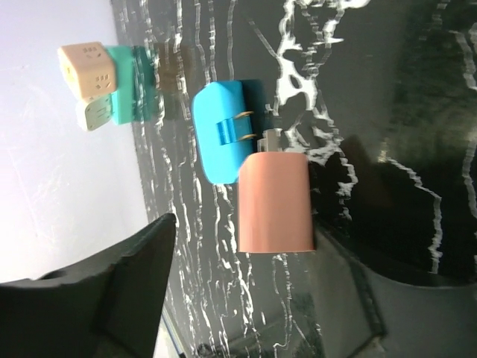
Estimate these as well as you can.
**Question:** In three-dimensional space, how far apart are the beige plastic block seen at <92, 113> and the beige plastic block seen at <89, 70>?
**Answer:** approx. 10.0 centimeters

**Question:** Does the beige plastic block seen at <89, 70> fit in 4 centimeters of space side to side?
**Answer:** no

